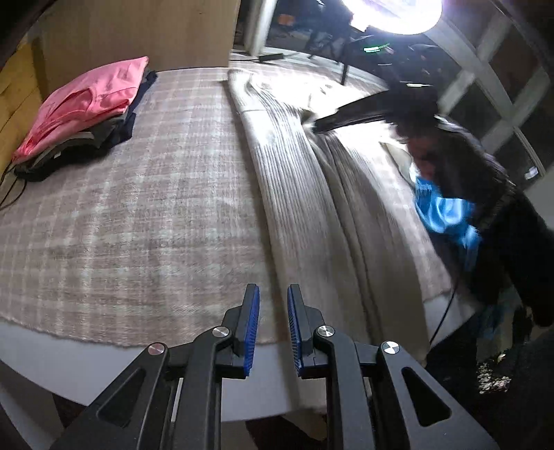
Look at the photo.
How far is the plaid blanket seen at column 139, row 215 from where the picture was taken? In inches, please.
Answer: Estimated at 7.4 in.
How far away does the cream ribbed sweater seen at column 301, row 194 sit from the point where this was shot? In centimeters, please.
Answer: 22.7 cm from the camera.
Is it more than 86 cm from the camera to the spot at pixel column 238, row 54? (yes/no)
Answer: No.
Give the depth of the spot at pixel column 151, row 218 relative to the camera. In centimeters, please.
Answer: 18.9 cm.
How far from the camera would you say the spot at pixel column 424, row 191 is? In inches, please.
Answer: Somewhere near 10.9 in.
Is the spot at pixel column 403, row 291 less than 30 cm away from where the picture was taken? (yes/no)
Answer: Yes.
